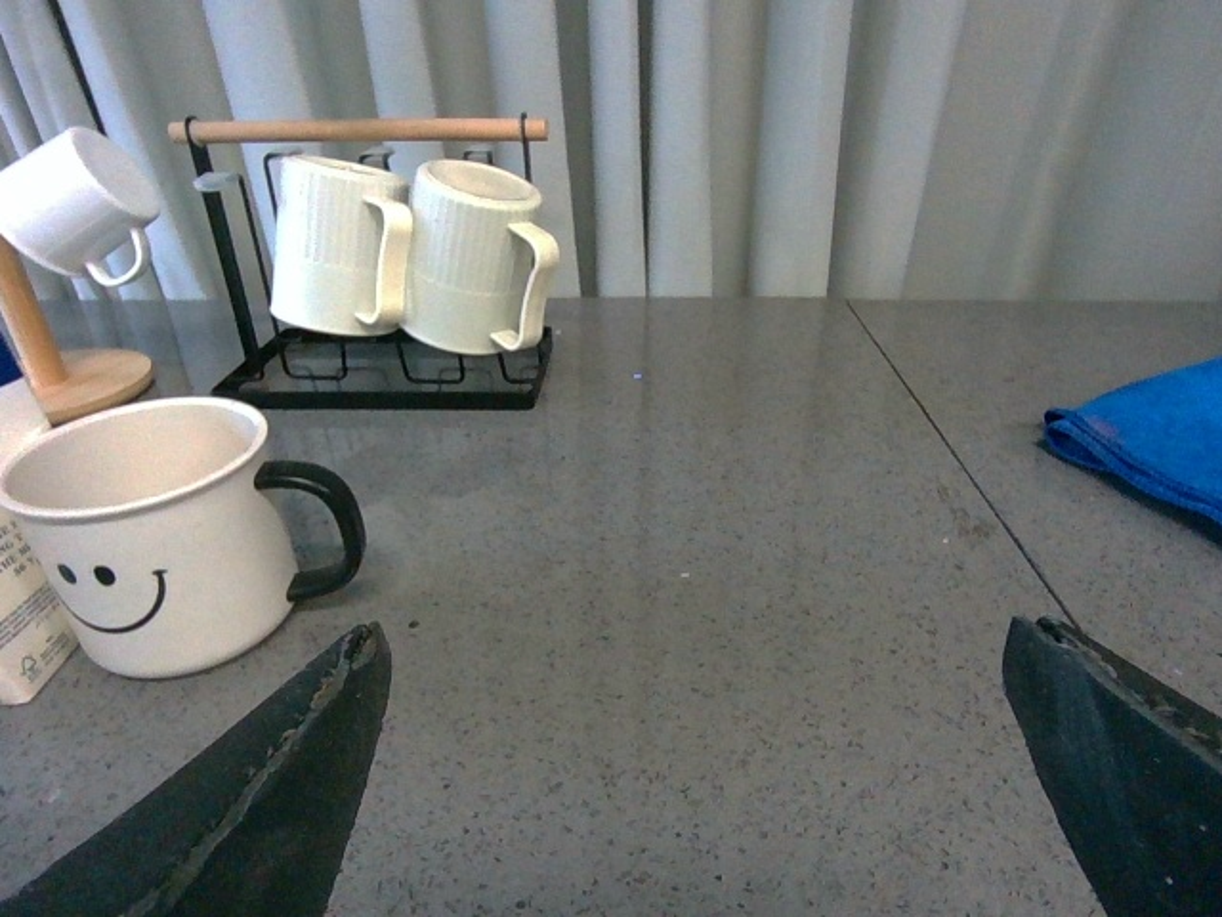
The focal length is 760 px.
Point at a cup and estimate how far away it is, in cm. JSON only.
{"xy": [161, 535], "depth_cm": 27.1}
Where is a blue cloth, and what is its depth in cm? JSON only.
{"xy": [1146, 446], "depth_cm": 42.2}
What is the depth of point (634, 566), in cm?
36.8
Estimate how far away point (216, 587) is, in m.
0.29
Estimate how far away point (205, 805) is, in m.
0.07
